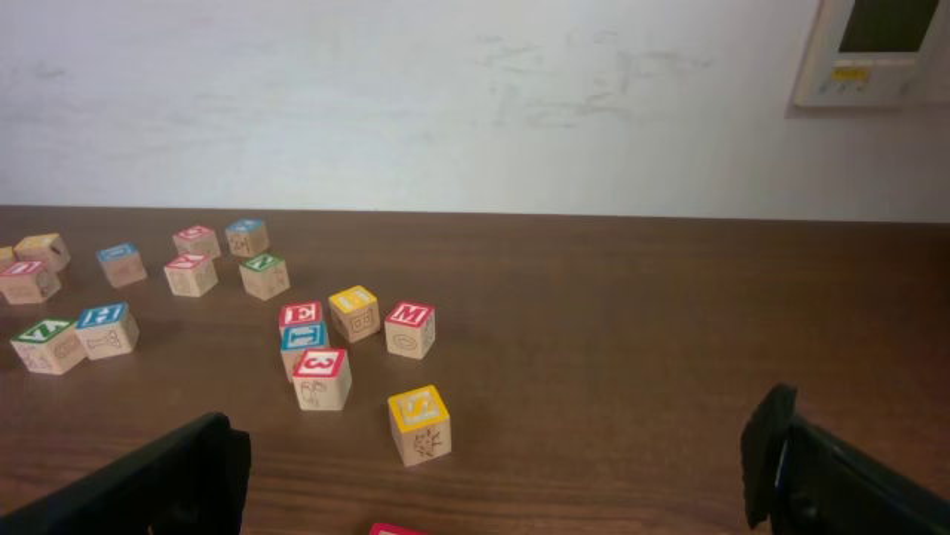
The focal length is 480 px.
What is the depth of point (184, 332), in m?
0.41
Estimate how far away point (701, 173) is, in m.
0.58
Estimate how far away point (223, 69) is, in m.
0.56
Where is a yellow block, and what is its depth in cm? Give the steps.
Pixel: (417, 407)
Edges: (395, 415), (441, 400)
Apparent span = √((441 - 395)² + (415 - 400)²) = 48 px
True span ≈ 2.8 cm
Distance from the camera = focal length · true span / apparent span = 480 · 2.8 / 48 = 28.0 cm
